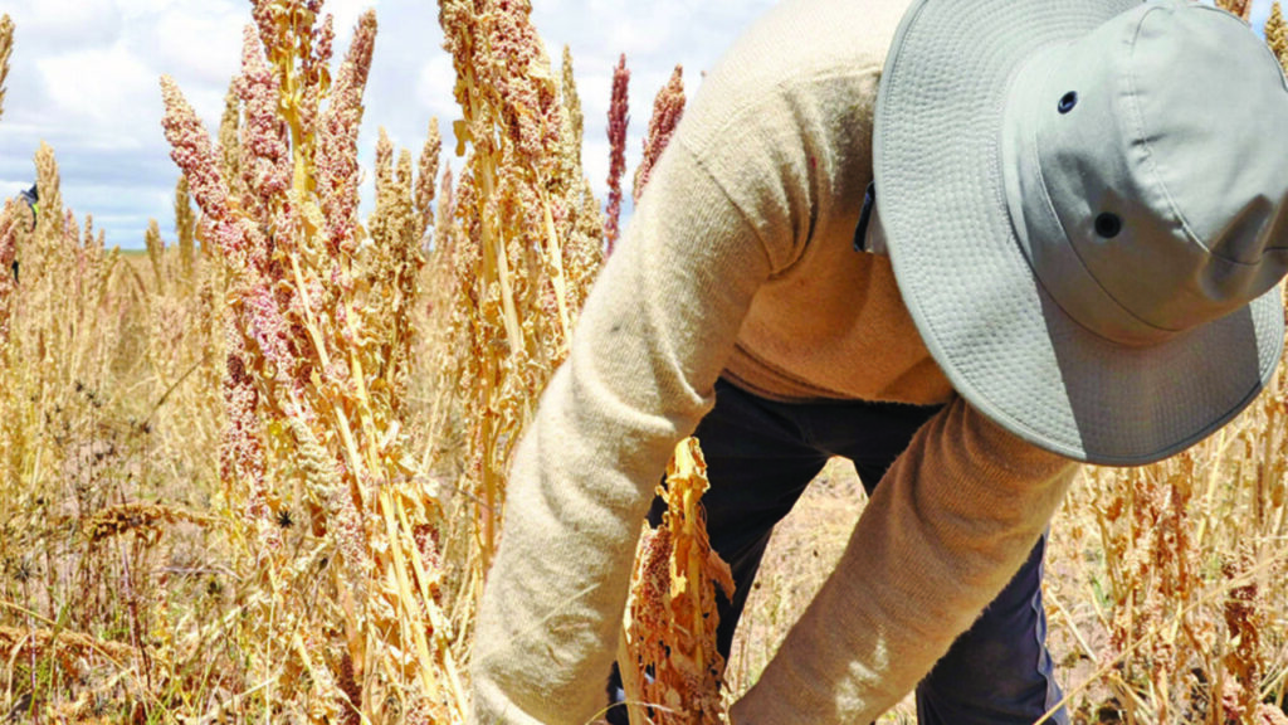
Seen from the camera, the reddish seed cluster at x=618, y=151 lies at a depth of 226cm.
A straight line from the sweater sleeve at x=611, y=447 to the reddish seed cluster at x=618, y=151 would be 120cm long.
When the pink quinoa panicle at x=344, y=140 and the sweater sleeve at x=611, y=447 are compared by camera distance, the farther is the pink quinoa panicle.
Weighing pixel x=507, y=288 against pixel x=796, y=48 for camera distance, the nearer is pixel x=796, y=48.
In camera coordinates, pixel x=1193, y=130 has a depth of 103cm.
